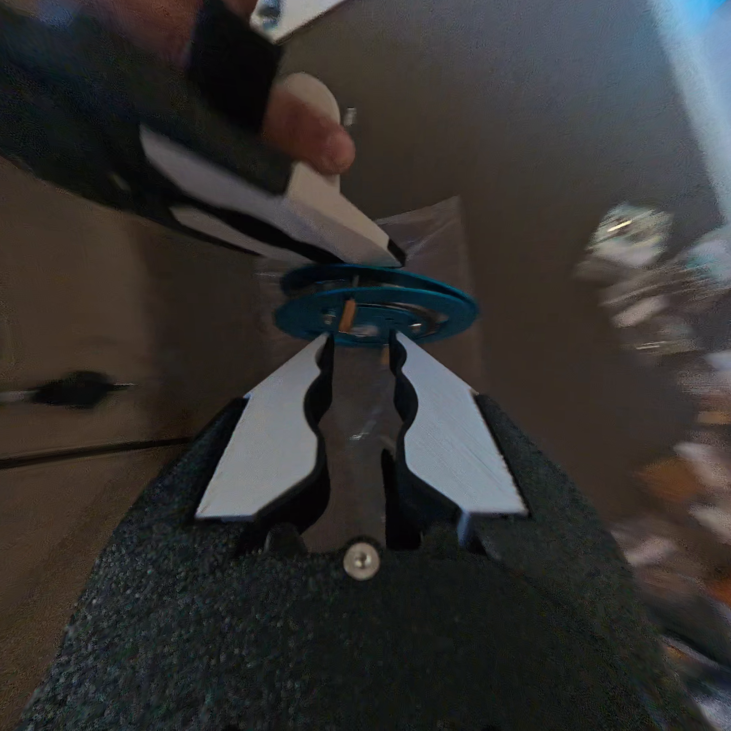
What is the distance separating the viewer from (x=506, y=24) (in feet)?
0.806

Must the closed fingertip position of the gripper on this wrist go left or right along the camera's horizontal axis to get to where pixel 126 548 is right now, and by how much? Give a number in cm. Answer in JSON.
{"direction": "left", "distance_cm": 4.4}

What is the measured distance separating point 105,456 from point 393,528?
0.776ft

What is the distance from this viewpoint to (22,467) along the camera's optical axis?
203 mm

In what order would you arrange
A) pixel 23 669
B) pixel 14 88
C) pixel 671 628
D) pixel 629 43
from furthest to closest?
pixel 629 43 → pixel 671 628 → pixel 23 669 → pixel 14 88

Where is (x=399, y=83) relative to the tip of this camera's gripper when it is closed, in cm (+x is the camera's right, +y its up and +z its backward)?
(3.0, 22.3, -10.7)

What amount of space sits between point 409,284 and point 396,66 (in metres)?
0.247

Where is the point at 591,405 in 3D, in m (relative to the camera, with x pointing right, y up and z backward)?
(0.165, -0.029, -0.224)

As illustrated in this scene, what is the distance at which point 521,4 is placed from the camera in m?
0.244

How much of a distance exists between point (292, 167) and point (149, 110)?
0.124 ft

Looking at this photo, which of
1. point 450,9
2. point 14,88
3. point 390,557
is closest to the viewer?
point 390,557

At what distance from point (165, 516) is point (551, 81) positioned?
358mm

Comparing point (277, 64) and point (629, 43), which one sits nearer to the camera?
point (277, 64)

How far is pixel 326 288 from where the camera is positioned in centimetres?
14.2

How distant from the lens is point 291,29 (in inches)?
10.94

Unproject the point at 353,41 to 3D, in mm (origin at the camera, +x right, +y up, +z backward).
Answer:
(-10, 284, -268)

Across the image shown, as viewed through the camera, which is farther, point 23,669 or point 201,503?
point 23,669

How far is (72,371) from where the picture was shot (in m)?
0.241

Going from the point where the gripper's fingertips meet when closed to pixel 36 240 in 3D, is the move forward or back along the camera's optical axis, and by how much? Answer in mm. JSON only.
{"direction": "forward", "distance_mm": 86}

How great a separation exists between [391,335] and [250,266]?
0.618ft

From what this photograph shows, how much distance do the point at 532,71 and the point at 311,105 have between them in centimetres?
24.5

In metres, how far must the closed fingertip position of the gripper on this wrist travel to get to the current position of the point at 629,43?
0.310

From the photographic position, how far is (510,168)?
9.46 inches

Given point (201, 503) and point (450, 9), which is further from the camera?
point (450, 9)

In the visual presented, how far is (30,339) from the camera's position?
0.730 ft

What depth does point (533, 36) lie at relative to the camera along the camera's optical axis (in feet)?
0.793

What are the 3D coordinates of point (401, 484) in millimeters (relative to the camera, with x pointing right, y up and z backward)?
(9, -29, -75)
